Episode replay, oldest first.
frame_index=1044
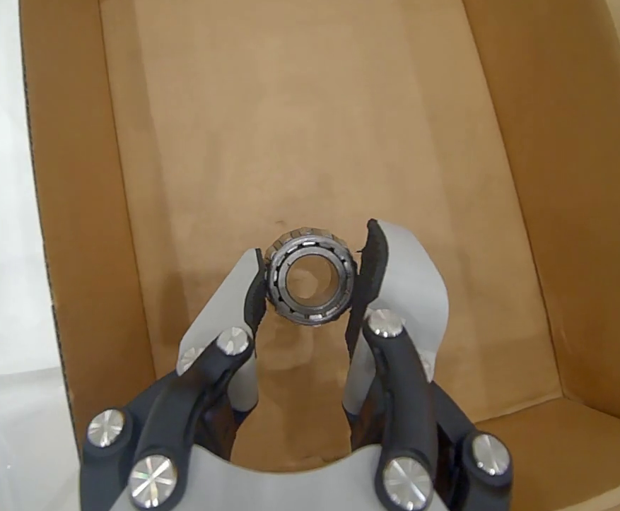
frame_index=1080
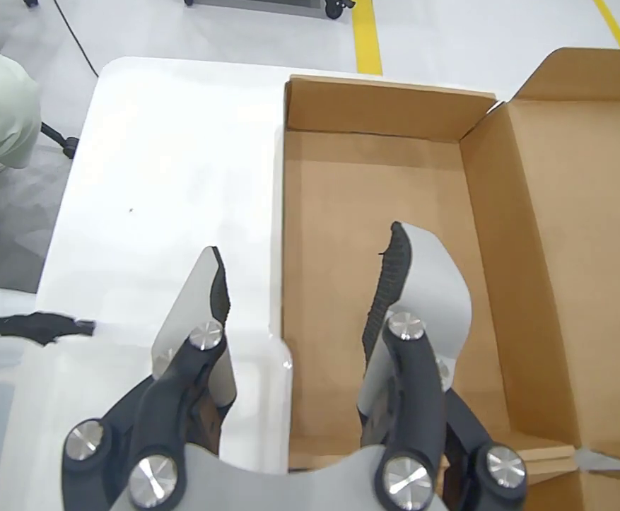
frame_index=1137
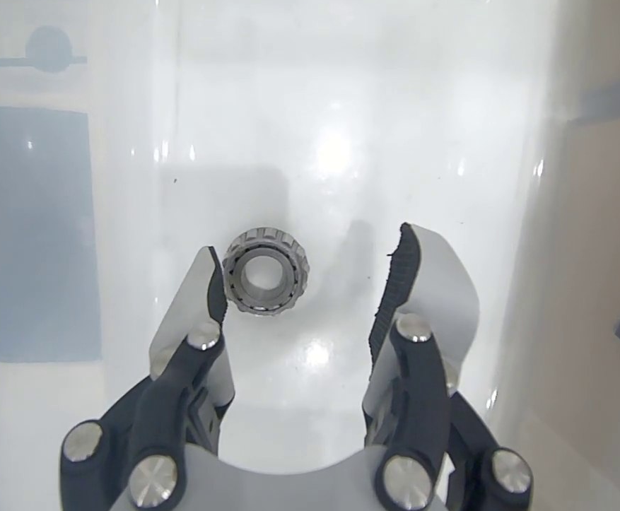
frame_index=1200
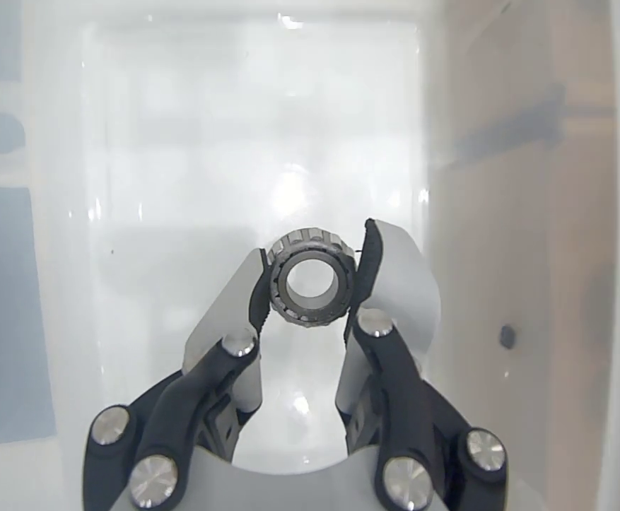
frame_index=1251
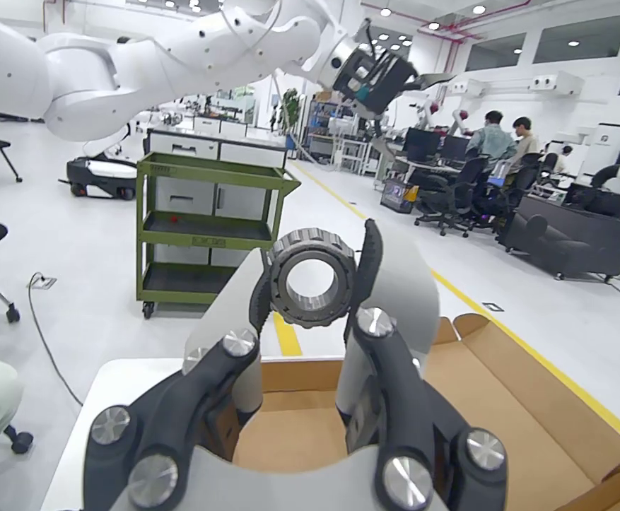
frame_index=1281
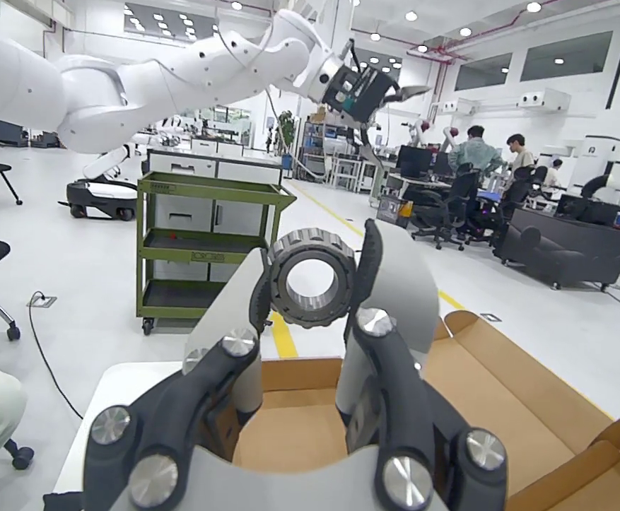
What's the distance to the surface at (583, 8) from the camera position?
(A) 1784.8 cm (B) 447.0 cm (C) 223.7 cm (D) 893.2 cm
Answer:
(B) 447.0 cm
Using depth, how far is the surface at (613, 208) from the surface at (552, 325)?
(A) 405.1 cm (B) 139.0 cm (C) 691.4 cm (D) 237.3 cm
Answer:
(B) 139.0 cm
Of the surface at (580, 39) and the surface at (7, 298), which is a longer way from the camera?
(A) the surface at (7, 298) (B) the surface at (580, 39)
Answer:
(B) the surface at (580, 39)
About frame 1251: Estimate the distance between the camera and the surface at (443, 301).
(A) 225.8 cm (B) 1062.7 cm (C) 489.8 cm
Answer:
(A) 225.8 cm
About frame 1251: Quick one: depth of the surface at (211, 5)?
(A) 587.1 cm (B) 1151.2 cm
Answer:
(A) 587.1 cm
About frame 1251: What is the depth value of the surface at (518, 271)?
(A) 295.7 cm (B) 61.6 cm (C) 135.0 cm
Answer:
(A) 295.7 cm
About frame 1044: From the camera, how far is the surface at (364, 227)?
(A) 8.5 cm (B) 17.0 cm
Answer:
(B) 17.0 cm
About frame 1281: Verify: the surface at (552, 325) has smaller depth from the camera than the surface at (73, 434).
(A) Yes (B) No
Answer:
(B) No
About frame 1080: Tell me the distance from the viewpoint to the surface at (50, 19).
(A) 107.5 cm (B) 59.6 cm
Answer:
(A) 107.5 cm
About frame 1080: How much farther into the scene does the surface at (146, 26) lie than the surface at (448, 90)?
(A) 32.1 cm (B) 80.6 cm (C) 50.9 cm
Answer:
(B) 80.6 cm
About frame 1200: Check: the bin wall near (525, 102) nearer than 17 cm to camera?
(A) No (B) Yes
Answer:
(B) Yes
